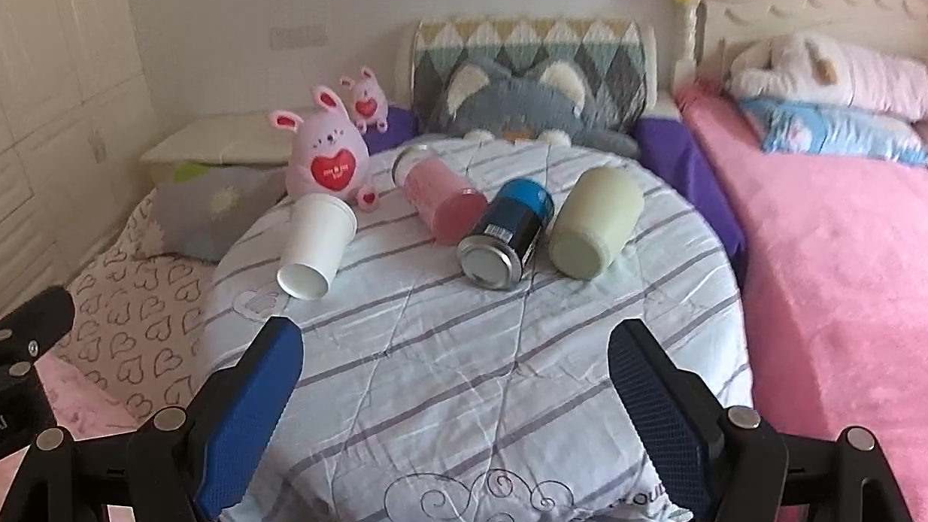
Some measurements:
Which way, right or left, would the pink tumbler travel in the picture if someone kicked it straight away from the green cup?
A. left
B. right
A
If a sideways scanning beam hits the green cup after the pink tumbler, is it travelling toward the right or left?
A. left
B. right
B
